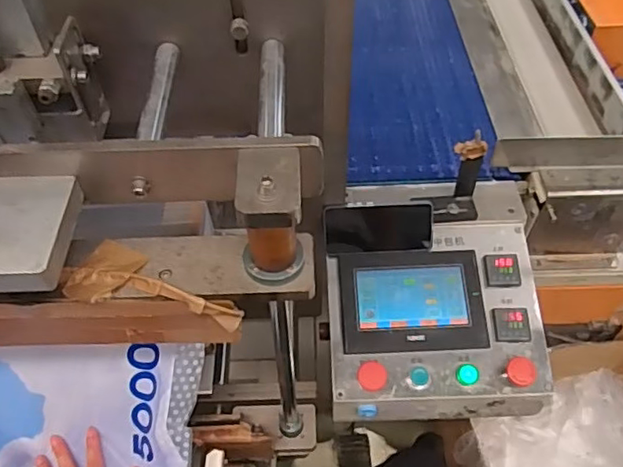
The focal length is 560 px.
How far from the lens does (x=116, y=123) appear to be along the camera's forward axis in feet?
2.173

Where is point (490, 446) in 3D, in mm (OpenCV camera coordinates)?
(410, 488, 1293)

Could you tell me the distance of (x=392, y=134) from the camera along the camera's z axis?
1.012 metres

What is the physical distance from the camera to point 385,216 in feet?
4.838

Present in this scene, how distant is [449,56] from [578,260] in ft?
1.574

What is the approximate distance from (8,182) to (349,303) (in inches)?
19.11

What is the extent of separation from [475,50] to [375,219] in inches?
19.29

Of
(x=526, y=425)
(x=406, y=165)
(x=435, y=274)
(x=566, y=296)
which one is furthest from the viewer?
(x=526, y=425)

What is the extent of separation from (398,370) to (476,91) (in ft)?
1.898

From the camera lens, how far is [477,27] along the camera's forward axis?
1.224 meters

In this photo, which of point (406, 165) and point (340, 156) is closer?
point (340, 156)

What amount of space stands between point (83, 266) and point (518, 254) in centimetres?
62.5

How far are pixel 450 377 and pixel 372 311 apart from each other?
0.140m

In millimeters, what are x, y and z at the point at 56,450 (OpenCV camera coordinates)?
(-297, 253, 655)

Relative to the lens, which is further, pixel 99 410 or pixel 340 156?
pixel 340 156

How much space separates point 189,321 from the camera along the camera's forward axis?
51.0cm

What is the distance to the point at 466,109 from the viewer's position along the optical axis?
3.436 ft

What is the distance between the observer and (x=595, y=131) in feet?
3.233

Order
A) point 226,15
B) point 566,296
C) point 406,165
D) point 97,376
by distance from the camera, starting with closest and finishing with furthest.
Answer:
point 226,15 < point 97,376 < point 406,165 < point 566,296

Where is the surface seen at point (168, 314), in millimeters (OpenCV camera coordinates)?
(-127, 72, 500)

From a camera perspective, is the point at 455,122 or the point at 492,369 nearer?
the point at 492,369

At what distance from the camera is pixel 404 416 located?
815 millimetres

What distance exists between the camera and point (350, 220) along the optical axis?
4.832 feet
